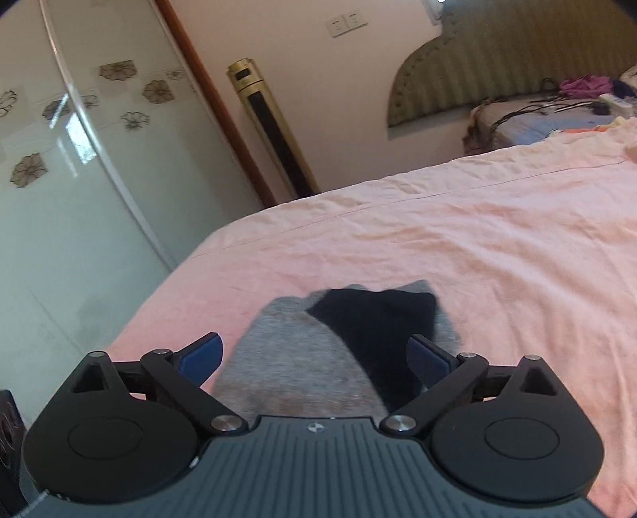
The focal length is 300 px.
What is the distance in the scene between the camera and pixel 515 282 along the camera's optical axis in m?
0.22

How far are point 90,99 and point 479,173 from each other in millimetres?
1214

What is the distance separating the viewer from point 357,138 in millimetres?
1259

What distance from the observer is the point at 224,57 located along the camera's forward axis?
116.4 centimetres

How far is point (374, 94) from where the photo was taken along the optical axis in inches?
43.97

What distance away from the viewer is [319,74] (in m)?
1.12

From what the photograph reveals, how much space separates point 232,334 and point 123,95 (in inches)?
44.49

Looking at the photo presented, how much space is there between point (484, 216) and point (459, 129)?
3.394 ft

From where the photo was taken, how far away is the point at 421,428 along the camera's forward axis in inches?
2.15

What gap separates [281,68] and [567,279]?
4.545 ft

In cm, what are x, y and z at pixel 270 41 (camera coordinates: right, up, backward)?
(-20.4, 104.9, -107.3)

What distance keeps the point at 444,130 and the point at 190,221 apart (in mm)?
1153

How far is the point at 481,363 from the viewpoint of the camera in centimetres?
7.8

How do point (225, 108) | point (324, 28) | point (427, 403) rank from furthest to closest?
point (225, 108) > point (324, 28) > point (427, 403)

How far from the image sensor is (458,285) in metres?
0.26

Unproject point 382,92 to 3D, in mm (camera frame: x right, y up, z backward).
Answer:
(293, 756, -1100)

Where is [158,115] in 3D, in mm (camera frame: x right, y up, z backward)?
(-668, 647, -1017)

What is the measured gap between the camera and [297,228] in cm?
54.5

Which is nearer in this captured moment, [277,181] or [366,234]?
[366,234]

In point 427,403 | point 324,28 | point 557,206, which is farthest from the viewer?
point 324,28

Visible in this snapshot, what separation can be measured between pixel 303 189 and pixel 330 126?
0.33 m

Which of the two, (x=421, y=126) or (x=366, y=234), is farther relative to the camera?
(x=421, y=126)

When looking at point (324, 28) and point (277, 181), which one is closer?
point (324, 28)
